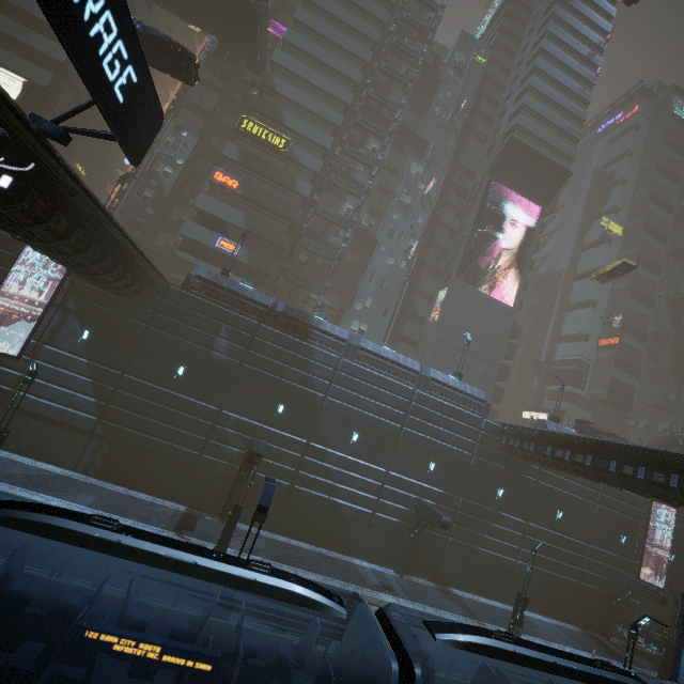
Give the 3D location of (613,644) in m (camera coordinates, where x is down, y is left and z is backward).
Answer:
(22.33, -20.04, -25.20)

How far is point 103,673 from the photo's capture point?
4992 millimetres

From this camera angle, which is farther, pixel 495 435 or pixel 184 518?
pixel 495 435

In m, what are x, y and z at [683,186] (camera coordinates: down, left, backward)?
(-32.28, -70.89, -71.00)

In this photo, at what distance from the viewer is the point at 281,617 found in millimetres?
12062

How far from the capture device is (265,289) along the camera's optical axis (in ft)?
107

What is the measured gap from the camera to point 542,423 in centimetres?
2895

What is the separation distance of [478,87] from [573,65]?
11.3 metres

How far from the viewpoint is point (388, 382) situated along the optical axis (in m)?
24.3

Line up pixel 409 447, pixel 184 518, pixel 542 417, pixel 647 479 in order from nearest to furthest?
pixel 647 479 → pixel 184 518 → pixel 409 447 → pixel 542 417

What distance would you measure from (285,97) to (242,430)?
3374 centimetres

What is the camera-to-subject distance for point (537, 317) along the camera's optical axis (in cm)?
6544

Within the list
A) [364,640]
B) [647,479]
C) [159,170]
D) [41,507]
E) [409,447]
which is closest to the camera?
[41,507]

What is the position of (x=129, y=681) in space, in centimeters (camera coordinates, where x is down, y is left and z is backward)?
(551, 344, -555)

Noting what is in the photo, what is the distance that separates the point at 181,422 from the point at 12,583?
50.9 ft

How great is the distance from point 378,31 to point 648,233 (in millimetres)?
52235

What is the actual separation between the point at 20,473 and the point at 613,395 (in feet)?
216

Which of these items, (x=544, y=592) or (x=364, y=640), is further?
(x=544, y=592)

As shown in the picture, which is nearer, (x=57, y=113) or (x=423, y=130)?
(x=57, y=113)

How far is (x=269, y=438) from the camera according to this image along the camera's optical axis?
22.0m

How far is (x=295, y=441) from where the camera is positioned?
2231 cm

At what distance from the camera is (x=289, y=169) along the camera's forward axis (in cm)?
3478

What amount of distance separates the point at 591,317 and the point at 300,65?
54.3 m
